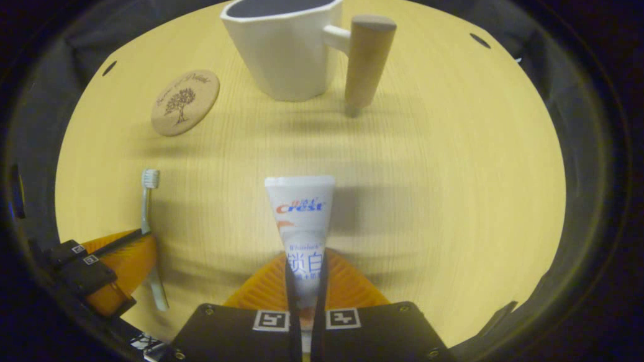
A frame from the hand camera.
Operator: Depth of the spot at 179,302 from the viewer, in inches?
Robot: From where the picture was taken, the spot at 179,302 is about 5.3 inches away.
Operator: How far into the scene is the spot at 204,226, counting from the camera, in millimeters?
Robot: The spot at 204,226 has a depth from the camera of 150 millimeters.
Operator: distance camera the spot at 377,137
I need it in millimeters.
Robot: Relative to the camera, the spot at 377,137 sits at a depth of 161 millimeters.
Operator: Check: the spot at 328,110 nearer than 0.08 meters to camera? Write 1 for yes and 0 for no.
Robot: 0
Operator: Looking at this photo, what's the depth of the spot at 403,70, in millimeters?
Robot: The depth of the spot at 403,70 is 174 millimeters.
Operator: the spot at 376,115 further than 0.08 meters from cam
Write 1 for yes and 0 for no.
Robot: 1
